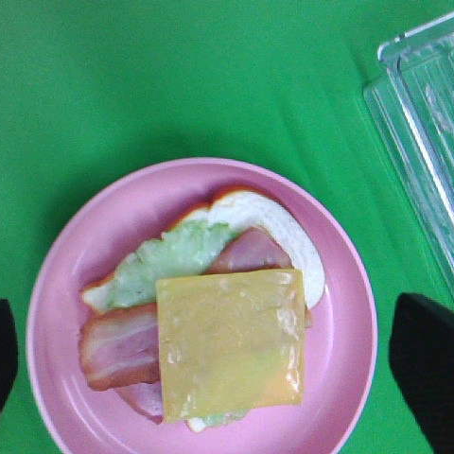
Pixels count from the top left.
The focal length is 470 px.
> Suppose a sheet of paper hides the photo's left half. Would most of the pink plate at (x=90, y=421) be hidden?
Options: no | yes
yes
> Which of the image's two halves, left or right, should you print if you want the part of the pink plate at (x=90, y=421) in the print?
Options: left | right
left
